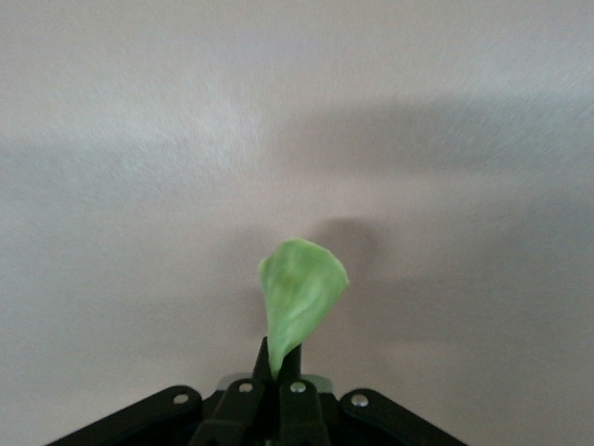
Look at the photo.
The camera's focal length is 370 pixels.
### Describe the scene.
A black gripper at the bottom of the view holds a thin green leaf-like piece between its tips. Behind it is a plain greyish surface with a soft sheen and blurry shadows or reflections.

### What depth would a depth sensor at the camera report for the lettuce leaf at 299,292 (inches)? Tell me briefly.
5.6in from the camera.

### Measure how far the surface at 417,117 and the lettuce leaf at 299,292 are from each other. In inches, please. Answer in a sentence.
They're about 3.7in apart.

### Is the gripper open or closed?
The gripper is closed, with its tips pinching something.

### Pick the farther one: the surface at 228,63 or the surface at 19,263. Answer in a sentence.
The surface at 19,263, it's more distant.

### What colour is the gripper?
Mostly black

